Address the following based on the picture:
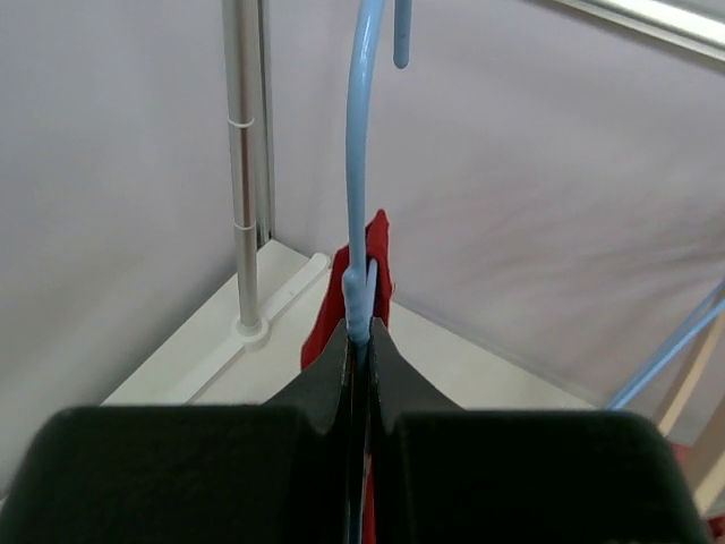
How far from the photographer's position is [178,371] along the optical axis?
622 mm

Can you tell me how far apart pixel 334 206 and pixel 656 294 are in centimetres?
44.3

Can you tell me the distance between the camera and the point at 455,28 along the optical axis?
0.430 meters

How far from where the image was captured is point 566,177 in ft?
1.567

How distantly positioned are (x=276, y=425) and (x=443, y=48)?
1.600 ft

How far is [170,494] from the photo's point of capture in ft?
0.100

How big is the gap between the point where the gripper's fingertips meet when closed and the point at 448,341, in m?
0.585

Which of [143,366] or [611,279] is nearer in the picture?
[611,279]

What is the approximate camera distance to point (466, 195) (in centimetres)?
55.3

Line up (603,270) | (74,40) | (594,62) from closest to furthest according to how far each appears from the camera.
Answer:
1. (74,40)
2. (594,62)
3. (603,270)

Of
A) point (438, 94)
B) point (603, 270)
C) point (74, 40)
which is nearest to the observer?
point (74, 40)

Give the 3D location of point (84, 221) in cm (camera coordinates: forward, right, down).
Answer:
(44.6, -28.7, -5.5)

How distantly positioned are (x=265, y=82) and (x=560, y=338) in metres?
0.543

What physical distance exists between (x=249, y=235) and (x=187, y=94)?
173 millimetres

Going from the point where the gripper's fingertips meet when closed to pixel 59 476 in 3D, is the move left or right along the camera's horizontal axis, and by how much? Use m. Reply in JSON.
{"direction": "left", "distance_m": 0.020}

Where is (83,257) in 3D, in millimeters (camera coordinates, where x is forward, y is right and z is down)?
(467, -301, -19)

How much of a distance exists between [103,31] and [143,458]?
1.483 feet

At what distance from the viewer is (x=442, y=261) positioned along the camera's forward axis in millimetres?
648

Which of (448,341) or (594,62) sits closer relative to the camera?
(594,62)

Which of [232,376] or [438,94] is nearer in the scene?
[438,94]

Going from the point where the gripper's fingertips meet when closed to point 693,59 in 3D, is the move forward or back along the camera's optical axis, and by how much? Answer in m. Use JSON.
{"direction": "forward", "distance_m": 0.040}

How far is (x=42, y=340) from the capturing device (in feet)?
1.539

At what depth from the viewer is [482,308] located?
26.60 inches

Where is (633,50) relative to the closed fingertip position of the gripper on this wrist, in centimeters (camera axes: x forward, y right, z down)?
(22.6, 23.1, -21.1)

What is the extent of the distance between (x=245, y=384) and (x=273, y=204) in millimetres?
301

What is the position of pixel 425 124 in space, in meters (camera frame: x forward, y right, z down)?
(0.515, 0.069, -0.177)

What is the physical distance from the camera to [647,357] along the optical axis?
23.23 inches
